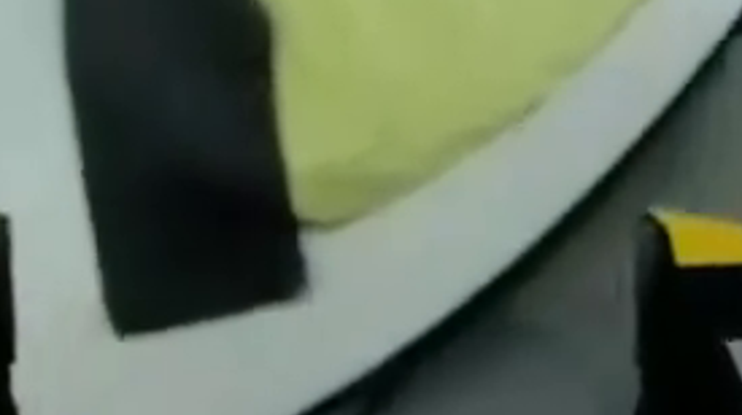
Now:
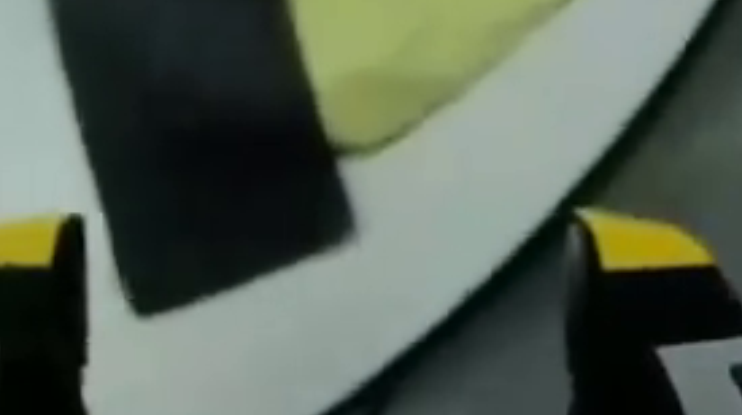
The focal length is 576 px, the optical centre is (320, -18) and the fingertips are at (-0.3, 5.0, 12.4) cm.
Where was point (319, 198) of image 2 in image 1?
[281, 259]
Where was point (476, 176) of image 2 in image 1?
[413, 259]
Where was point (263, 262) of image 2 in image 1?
[228, 305]
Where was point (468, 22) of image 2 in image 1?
[422, 135]
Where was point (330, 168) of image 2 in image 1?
[293, 236]
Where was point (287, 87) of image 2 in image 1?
[265, 165]
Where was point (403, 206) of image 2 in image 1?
[352, 274]
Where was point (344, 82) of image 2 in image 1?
[313, 168]
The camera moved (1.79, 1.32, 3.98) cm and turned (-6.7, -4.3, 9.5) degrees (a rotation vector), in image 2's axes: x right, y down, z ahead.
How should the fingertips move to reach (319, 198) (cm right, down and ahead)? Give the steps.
In image 1: (281, 259)
Lens distortion: large, but it has little effect on this depth
With the camera's turn undone = (281, 259) rotated by (6.7, 4.3, -9.5) degrees = (364, 180)
Parallax in x = 364 - 319 = 45 px
Pixels from centre = 364 - 320 = 44 px
Depth = (focal length * move right - pixels from centre * move ahead) / parallax = (576 * 1.79 - 44 * 3.98) / 45 = (1031.04 - 175.12) / 45 = 855.92 / 45 = 19.0 cm
Right of the camera ~ -0.1 cm
Down from the camera ~ 7.5 cm
From the fingertips = (right, down, depth) - fingertips = (-0.1, 7.5, 19.0) - (-0.3, 5.0, 12.4) = (0.2, 2.5, 6.6) cm
Would closing now pinch that exact spot? no
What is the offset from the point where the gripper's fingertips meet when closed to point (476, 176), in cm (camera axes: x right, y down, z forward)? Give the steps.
In image 1: (413, 259)
Lens distortion: too large to triangulate
Depth by eye ~ 19.8 cm
Right of the camera ~ 5.7 cm
Down from the camera ~ 7.2 cm
From the fingertips = (right, down, depth) - fingertips = (5.7, 7.2, 19.8) - (-0.3, 5.0, 12.4) = (6.0, 2.2, 7.4) cm
Would closing now pinch that exact spot? no
